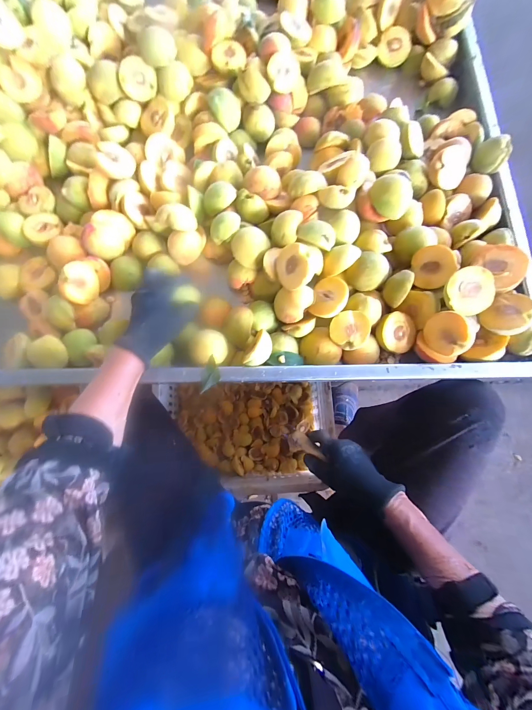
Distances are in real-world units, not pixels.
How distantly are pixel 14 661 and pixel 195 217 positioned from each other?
0.508 metres

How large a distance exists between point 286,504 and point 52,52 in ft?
2.885

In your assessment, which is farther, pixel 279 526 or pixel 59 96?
pixel 59 96

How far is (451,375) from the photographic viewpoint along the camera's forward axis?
40.8cm

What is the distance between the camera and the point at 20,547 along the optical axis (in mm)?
212

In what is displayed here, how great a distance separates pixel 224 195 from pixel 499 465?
39.13 inches

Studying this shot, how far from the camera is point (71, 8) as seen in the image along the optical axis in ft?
1.875

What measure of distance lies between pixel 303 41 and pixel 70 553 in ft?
2.865

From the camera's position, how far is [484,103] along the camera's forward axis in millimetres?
535

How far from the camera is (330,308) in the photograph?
1.372ft

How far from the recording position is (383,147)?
48.8 centimetres

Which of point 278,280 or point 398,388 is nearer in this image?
point 278,280

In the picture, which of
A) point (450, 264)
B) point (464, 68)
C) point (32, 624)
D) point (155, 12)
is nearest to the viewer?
point (32, 624)

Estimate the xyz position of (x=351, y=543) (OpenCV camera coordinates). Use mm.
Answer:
(117, 256, 386)

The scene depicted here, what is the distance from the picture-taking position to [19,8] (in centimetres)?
50.6

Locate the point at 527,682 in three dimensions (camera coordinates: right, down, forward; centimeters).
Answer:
(23.3, 29.2, 25.2)

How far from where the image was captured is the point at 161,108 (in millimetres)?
508

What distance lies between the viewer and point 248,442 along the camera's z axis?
25.21 inches

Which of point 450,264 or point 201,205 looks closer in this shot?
point 450,264

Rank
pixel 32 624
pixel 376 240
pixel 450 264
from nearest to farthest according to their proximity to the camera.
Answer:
1. pixel 32 624
2. pixel 450 264
3. pixel 376 240

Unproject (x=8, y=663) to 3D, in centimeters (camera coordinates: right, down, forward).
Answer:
(-14.3, 17.1, 15.7)

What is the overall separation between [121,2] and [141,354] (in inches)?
32.56

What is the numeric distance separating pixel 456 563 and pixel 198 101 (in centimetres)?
81.1
